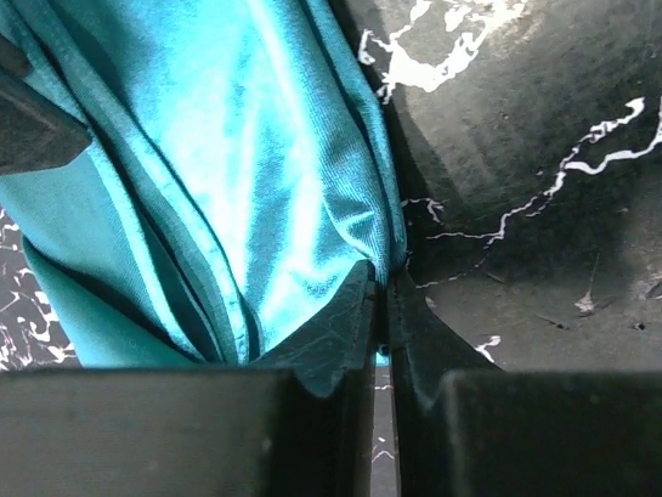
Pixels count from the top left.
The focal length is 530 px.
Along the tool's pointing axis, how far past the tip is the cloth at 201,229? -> About 21 millimetres
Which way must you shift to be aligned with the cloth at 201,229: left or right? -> Left
